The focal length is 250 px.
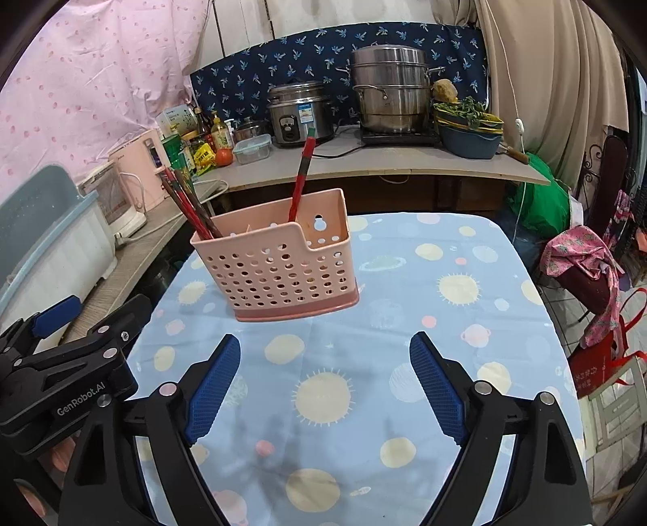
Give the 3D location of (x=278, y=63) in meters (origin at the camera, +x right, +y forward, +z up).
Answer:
(-0.214, 0.845, 0.961)

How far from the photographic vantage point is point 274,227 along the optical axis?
0.822ft

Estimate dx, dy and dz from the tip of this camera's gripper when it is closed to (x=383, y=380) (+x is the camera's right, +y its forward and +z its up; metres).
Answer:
(0.064, 0.127, -0.084)

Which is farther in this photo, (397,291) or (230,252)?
(397,291)

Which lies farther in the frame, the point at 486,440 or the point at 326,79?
the point at 326,79

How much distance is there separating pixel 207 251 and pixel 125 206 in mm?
566

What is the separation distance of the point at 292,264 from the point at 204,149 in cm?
94.9

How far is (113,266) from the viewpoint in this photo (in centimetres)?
42.5

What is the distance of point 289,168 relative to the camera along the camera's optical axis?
28.30 inches

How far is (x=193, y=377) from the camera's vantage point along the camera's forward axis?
0.259 feet

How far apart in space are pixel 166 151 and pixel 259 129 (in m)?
0.451

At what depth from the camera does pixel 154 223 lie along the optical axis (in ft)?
1.817

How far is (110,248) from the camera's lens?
0.402 metres

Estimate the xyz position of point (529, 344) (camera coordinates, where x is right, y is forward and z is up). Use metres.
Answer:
(0.267, 0.236, -0.094)

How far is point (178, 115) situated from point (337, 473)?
4.624 ft

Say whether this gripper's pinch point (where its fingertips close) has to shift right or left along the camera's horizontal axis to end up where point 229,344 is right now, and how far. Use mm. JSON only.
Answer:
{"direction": "left", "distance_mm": 44}

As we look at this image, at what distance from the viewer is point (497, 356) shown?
24.0 centimetres

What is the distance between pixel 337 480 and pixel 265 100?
4.505ft

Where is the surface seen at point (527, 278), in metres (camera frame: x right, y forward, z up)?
(0.335, 0.314, -0.010)

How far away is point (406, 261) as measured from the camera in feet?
1.280

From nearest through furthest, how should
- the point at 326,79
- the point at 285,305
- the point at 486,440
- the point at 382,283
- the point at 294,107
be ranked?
the point at 486,440, the point at 285,305, the point at 382,283, the point at 294,107, the point at 326,79

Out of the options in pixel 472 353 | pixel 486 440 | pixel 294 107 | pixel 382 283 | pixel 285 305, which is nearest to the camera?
pixel 486 440

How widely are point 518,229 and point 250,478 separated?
109.6 cm

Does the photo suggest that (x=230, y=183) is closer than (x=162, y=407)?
No

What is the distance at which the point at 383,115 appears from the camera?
0.703 m

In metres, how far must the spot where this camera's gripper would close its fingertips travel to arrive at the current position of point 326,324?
0.202

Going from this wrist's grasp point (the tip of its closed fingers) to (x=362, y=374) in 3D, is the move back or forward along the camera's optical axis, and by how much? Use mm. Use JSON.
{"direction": "forward", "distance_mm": 138}
